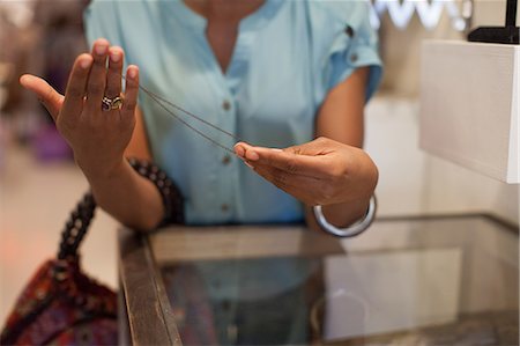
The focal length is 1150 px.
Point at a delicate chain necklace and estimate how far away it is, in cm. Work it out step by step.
Pixel: (191, 115)
Edge pixels: (121, 76), (234, 151)
Apparent span = sqrt((234 - 121)**2 + (151 - 76)**2) = 136 px
Actual span ~ 17.3 cm
Distance = focal length * actual span / apparent span = 1150 * 17.3 / 136 = 146.3 cm
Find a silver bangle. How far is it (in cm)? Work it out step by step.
Pixel: (350, 228)
Edge pixels: (318, 225), (373, 218)
Apparent span = sqrt((373 - 318)**2 + (225 - 218)**2) = 55 px
Actual span ~ 6.9 cm
Distance = focal length * actual span / apparent span = 1150 * 6.9 / 55 = 144.3 cm
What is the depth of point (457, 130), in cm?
138.9
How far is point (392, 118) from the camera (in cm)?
185.4
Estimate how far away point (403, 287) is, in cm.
162.4
